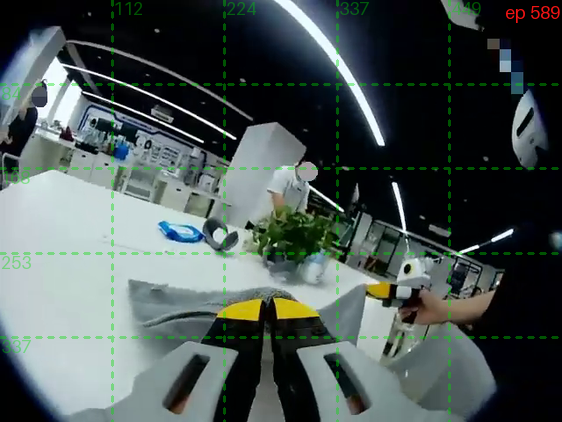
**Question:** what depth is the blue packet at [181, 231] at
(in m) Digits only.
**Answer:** 0.650

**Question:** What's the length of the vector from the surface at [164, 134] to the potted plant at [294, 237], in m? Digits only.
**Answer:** 6.524

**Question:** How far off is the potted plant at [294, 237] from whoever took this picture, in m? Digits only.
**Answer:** 0.777

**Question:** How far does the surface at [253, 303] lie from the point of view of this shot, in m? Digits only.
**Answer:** 0.100

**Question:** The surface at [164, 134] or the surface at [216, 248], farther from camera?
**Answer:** surface at [164, 134]

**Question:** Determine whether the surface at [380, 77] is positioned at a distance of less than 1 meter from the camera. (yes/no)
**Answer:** no

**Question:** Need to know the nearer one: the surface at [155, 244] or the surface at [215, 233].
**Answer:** surface at [155, 244]

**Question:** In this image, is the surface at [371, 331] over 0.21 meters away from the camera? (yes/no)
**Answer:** yes

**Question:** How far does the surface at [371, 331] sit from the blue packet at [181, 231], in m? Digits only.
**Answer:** 0.772

